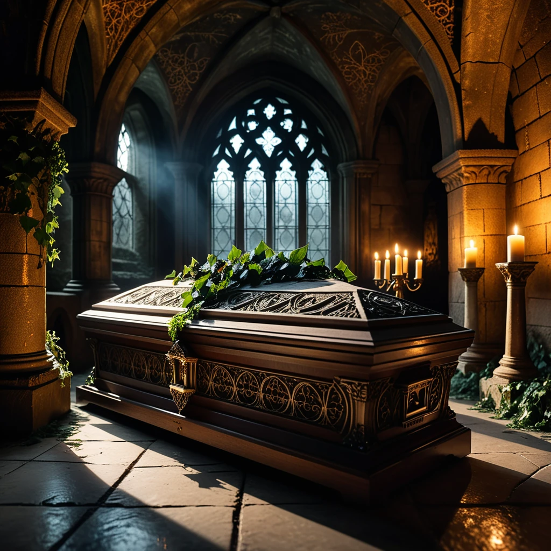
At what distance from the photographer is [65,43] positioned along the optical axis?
3.34 m

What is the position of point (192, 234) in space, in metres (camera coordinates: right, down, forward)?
(-1.55, -0.77, 8.45)

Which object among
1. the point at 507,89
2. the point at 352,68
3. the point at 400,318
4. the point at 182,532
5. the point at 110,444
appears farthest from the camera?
the point at 352,68

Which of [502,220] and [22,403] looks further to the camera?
[502,220]

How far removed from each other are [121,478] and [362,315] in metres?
1.46

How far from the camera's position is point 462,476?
7.54 feet

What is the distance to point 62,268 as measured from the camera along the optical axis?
6902 millimetres

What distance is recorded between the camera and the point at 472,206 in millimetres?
4660

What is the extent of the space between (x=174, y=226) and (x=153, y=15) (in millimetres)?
3796

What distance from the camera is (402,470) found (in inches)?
83.2

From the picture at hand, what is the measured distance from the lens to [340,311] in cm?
226

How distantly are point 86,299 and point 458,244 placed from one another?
14.4ft

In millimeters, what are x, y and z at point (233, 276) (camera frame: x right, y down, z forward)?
(-287, 6, 3104)

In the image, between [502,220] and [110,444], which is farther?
[502,220]

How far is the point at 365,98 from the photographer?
7652mm

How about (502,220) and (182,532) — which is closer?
(182,532)

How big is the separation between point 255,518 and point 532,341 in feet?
12.1

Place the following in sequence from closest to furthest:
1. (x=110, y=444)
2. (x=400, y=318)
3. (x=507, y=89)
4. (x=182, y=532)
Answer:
(x=182, y=532), (x=400, y=318), (x=110, y=444), (x=507, y=89)

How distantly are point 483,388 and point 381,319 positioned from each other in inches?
94.2

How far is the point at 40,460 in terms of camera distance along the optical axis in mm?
2557

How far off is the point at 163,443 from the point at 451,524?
5.71 feet

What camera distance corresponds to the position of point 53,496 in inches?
81.9

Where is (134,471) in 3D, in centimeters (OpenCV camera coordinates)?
(-74, 103, 237)
